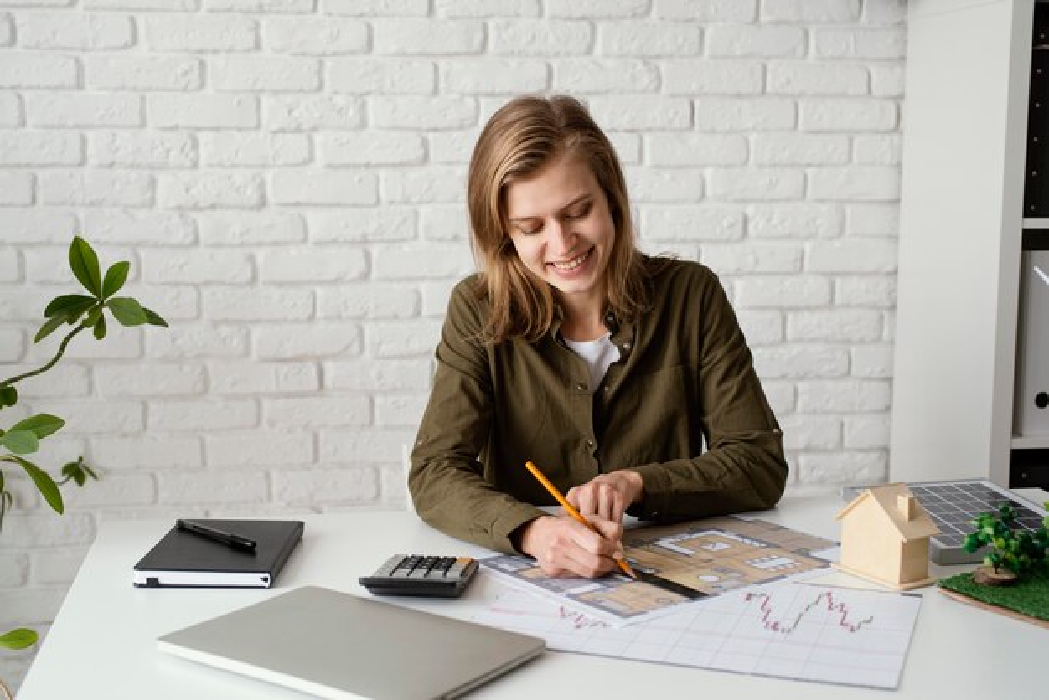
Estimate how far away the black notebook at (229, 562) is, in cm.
123.7
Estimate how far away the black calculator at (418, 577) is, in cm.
117.2
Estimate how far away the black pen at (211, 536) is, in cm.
133.4
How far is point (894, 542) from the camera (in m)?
1.199
